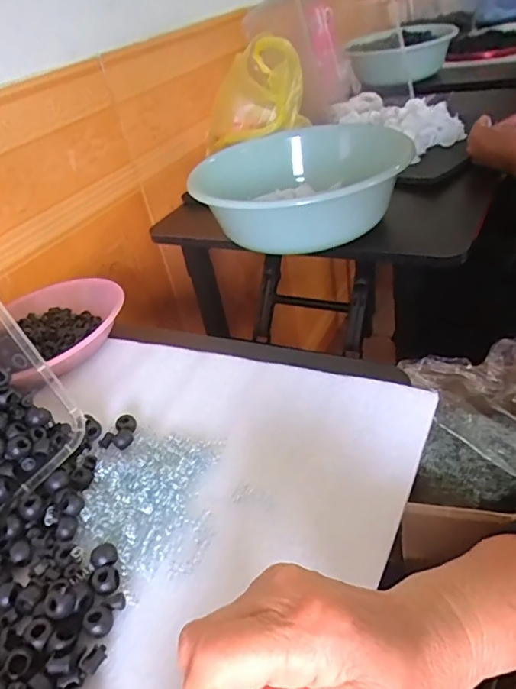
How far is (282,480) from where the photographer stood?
38.1cm

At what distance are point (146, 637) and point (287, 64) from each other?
30.31 inches

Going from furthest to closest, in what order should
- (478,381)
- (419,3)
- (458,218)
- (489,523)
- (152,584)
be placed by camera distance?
(419,3) → (458,218) → (478,381) → (489,523) → (152,584)

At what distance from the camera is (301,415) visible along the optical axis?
41.9 centimetres

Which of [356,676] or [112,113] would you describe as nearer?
[356,676]

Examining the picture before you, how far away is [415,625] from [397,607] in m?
0.010

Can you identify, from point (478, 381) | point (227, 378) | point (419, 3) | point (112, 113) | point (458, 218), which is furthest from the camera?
point (419, 3)

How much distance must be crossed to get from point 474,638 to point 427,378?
0.424 m

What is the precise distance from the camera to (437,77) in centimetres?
128.3

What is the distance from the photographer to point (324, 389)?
0.432 metres

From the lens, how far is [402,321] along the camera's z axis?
2.350 feet

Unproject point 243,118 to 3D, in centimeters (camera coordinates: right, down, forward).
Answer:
(-2.5, -38.2, 87.0)

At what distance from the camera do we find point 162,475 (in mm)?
393

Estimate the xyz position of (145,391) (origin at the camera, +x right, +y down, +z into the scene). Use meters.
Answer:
(-0.107, 0.045, 0.490)

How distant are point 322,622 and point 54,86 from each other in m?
0.693

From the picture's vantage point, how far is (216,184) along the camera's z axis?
720mm

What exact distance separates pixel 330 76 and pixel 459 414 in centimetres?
76.7

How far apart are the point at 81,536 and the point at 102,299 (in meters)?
0.309

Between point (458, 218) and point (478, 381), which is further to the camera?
point (458, 218)

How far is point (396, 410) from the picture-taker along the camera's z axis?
401 mm

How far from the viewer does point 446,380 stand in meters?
0.635

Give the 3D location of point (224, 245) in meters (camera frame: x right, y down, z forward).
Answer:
(-0.050, -0.146, 0.763)

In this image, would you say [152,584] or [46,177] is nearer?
[152,584]
